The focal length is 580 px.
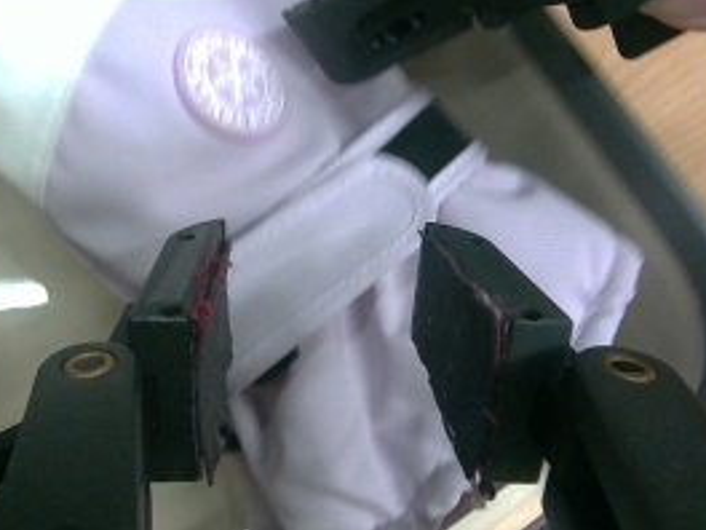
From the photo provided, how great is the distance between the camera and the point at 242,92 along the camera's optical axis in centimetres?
14.0

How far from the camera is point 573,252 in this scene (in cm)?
15.3

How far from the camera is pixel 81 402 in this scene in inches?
2.39

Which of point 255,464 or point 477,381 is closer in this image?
point 477,381

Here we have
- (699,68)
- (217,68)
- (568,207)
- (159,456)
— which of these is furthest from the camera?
(699,68)

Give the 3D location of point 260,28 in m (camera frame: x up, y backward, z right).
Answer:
(0.062, -0.149, -0.024)

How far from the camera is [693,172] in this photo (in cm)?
31.1

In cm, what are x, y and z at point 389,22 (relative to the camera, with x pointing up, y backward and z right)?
(5.6, -13.5, 0.8)

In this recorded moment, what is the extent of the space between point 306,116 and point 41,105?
0.064 meters

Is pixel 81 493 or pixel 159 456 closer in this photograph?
pixel 81 493

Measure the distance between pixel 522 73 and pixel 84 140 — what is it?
122mm

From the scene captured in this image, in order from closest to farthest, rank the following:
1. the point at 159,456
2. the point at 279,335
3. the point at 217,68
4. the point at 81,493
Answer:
the point at 81,493, the point at 159,456, the point at 279,335, the point at 217,68

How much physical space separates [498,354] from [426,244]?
0.029 meters

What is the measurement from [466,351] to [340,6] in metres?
0.087

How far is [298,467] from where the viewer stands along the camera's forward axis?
0.425 ft

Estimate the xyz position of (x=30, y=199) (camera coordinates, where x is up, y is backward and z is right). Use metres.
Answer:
(0.015, -0.127, -0.076)

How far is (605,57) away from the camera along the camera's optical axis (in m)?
0.323

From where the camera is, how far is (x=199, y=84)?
0.134m

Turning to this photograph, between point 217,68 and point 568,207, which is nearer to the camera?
point 217,68

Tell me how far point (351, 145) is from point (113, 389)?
0.099m

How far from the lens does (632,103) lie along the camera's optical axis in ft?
1.038

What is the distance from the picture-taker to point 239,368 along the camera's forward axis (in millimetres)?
102

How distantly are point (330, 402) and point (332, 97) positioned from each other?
0.257ft
